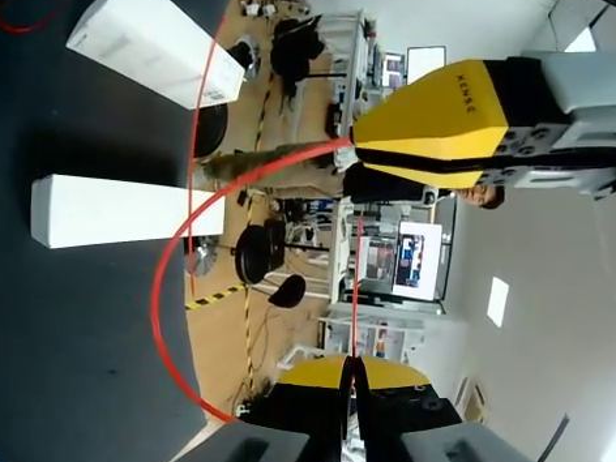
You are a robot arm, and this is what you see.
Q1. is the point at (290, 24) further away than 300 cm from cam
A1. No.

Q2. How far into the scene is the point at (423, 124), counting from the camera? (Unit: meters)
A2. I'd say 0.070 m.

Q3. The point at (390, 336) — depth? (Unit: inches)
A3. The camera is 167.0 in from the point at (390, 336).

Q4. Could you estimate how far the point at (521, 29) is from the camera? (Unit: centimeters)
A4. 173.1 cm, roughly.

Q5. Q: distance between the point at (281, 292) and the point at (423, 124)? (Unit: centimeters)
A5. 142.5 cm

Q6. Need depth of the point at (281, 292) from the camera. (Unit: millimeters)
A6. It's roughly 1438 mm from the lens.

